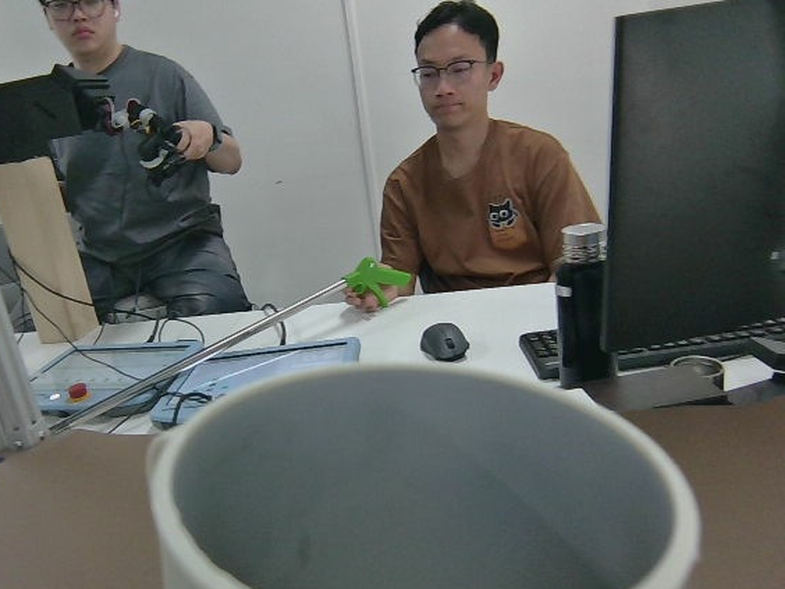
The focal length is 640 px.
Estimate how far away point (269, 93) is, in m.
2.446
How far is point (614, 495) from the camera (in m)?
0.127
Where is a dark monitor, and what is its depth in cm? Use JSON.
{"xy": [696, 185], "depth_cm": 59.9}
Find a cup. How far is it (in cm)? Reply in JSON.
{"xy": [347, 506], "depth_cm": 14.4}
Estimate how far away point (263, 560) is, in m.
0.140
